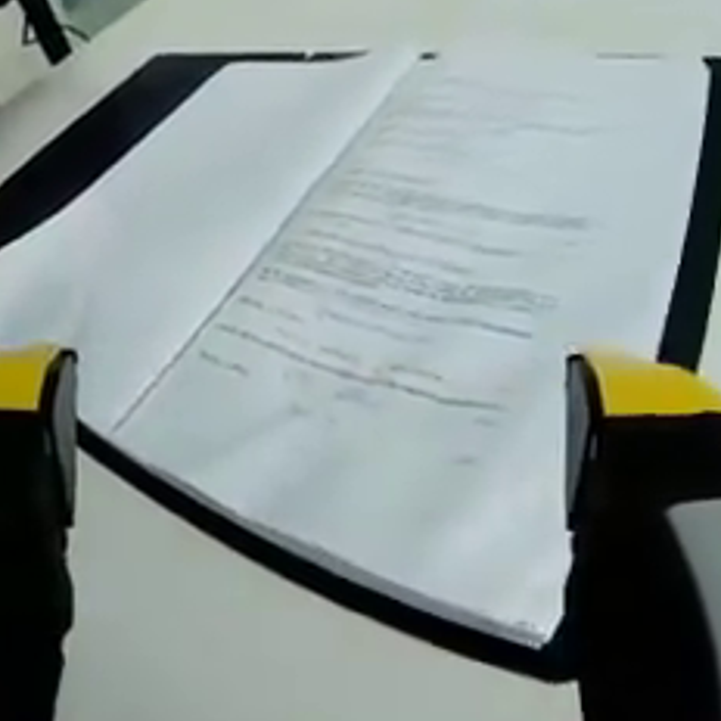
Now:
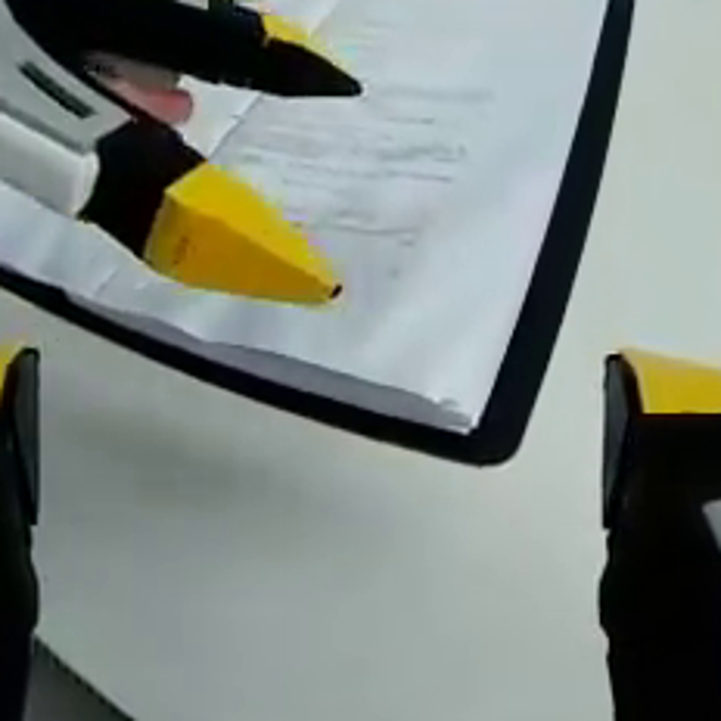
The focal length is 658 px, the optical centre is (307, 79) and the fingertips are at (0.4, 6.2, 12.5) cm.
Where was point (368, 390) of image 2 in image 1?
[431, 601]
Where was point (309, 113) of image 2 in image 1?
[364, 225]
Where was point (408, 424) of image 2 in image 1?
[473, 633]
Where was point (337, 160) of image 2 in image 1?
[396, 293]
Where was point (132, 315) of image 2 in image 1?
[155, 465]
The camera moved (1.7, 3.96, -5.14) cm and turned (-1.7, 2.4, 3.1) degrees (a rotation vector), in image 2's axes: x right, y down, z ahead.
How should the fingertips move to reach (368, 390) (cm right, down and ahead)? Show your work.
In image 1: (431, 601)
Lens distortion: too large to triangulate
Estimated depth ≈ 20.1 cm
Right of the camera ≈ 2.0 cm
Down from the camera ≈ 10.3 cm
Offset = (right, down, depth) - fingertips = (2.0, 10.3, 20.1) - (0.4, 6.2, 12.5) = (1.6, 4.1, 7.6) cm
Between the fingers? no
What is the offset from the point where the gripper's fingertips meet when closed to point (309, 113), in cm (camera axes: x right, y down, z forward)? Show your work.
In image 1: (364, 225)
Lens distortion: small
Without the rotation = (364, 225) rotated by (1.7, -2.4, -3.1) degrees = (343, 202)
Parallax in y = 202 - 113 = 89 px
Pixels from centre = 202 - 79 = 123 px
Depth = (focal length × move down - pixels from centre × move ahead) / parallax = (658 × 3.96 - 123 × (-5.14)) / 89 = (2605.68 - (-632.22)) / 89 = 3237.9 / 89 = 36.4 cm
Right of the camera = (x - centre x) × depth / focal length = (309 - 307) × 36.4 / 658 = 0.1 cm
Down from the camera = (y - centre y) × depth / focal length = (113 - 79) × 36.4 / 658 = 1.9 cm
Offset = (right, down, depth) - fingertips = (0.1, 1.9, 36.4) - (0.4, 6.2, 12.5) = (-0.3, -4.3, 23.9) cm
Between the fingers? no
